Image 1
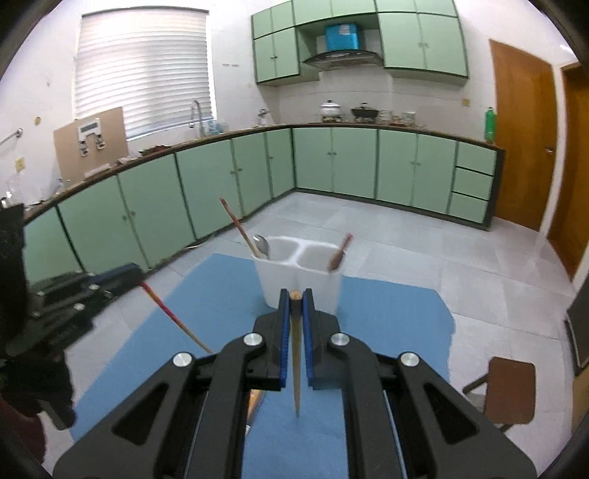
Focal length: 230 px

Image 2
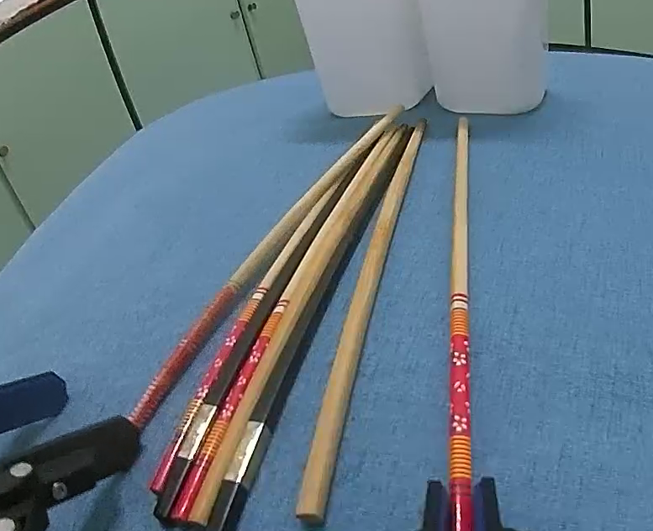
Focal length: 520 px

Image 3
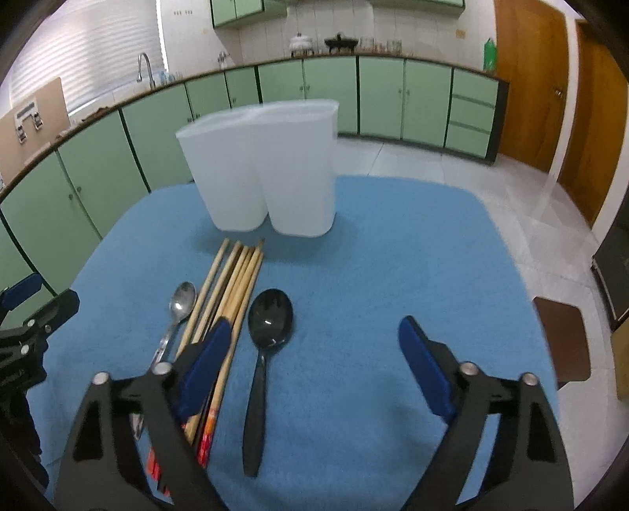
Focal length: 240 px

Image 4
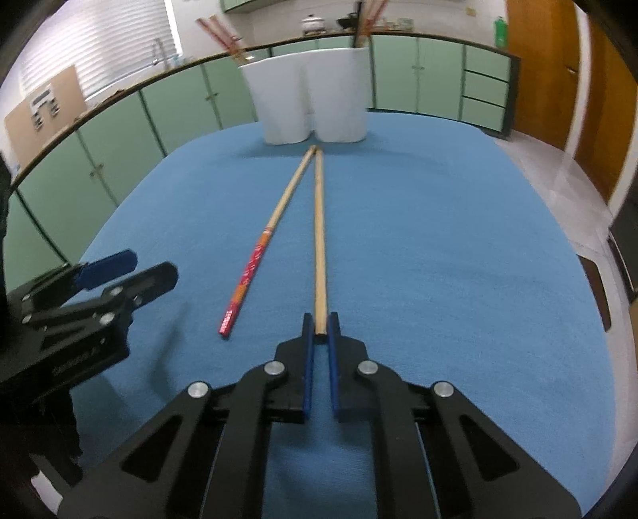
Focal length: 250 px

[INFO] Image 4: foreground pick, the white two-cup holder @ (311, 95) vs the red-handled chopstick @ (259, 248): The red-handled chopstick.
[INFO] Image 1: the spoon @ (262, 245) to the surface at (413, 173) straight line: 1.85 metres.
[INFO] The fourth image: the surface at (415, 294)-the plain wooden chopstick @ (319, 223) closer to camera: The surface at (415, 294).
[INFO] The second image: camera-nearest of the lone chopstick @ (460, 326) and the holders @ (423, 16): The lone chopstick.
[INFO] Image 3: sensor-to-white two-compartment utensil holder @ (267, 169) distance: 0.20 metres.
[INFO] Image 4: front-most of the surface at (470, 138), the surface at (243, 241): The surface at (243, 241).
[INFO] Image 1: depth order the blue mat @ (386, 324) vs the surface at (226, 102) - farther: The surface at (226, 102).
